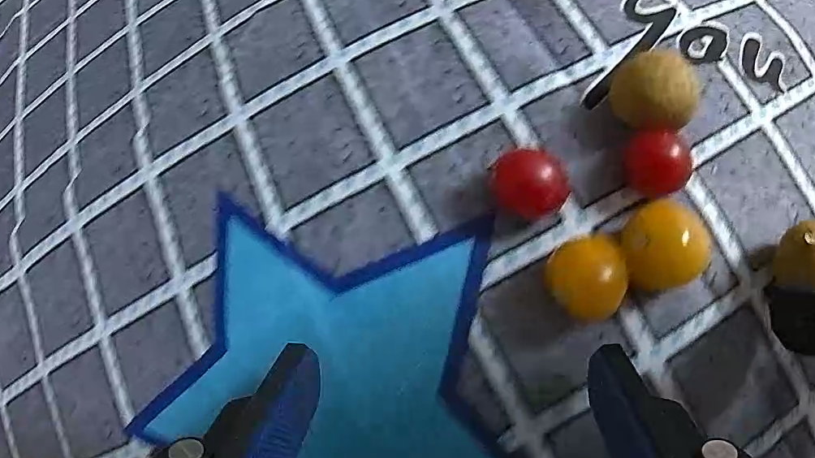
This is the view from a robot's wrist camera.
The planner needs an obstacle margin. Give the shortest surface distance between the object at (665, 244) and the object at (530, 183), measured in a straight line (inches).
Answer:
0.7
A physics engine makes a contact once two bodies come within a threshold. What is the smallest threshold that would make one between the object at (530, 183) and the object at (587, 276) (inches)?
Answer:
0.4
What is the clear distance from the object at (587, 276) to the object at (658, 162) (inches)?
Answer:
0.7
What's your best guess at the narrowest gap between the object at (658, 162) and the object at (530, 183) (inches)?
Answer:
0.7
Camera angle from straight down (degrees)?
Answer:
18
